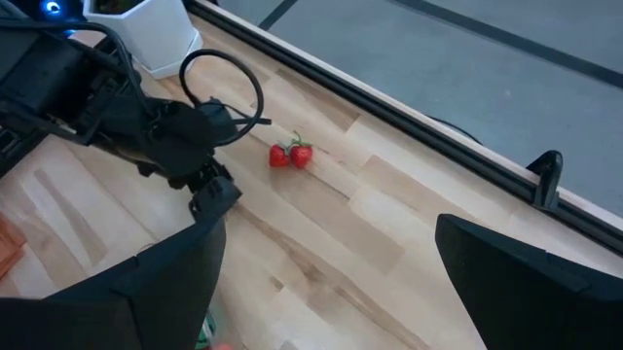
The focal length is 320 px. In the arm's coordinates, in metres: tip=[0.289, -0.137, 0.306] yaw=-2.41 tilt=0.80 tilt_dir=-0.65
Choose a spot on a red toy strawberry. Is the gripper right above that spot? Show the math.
Red toy strawberry: pixel (302, 151)
Where the gripper would land: (367, 292)
Offset right in the picture ≈ -0.077 m
Offset up in the picture ≈ 0.188 m
Picture right, in the arm's axes = (cos(yaw), sin(yaw)) = (cos(-2.41), sin(-2.41)) = (-0.744, -0.668)
Picture up, in the arm's axes = (-sin(yaw), cos(yaw)) = (0.668, -0.744)
Move = offset right × picture right + offset up × picture up = -0.077 × (-0.744, -0.668) + 0.188 × (0.668, -0.744) = (0.183, -0.088) m
New position = tip + move = (0.289, -0.137) + (0.183, -0.088) = (0.472, -0.225) m
Length of the move = √(0.183² + (-0.088)²) = 0.203 m
Lined up (within 0.02 m)? 0.203 ≥ 0.02, so no
